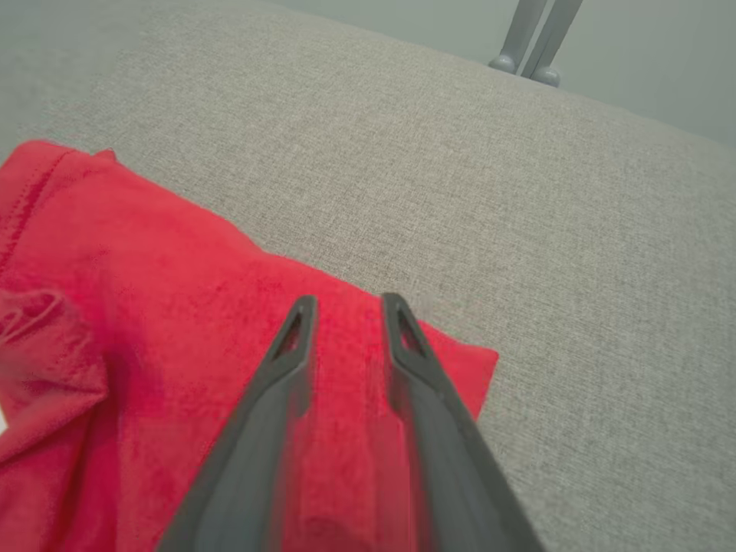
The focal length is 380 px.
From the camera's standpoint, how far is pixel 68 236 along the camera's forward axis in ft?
0.432

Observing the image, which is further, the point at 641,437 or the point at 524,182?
the point at 524,182

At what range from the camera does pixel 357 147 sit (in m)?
0.237

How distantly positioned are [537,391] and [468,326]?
4.0 cm

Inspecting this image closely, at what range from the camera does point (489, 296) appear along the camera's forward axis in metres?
0.194

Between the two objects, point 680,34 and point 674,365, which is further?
point 680,34

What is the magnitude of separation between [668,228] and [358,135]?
19.7 cm

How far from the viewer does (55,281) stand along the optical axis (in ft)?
0.413

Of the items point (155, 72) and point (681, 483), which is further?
point (155, 72)

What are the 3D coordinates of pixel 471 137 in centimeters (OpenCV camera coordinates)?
(6.9, -9.3, 25.9)

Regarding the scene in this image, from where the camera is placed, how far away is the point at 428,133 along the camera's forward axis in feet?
0.834

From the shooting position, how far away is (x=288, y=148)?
0.753 ft

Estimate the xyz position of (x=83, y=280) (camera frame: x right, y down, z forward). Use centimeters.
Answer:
(-10.2, 0.2, 12.6)

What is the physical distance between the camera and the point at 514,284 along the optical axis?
0.655 feet

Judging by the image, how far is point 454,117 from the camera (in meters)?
0.269

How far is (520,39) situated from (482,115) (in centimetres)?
40.3

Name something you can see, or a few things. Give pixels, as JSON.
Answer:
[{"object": "red cloth", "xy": [151, 267]}]

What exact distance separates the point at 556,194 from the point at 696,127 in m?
0.516
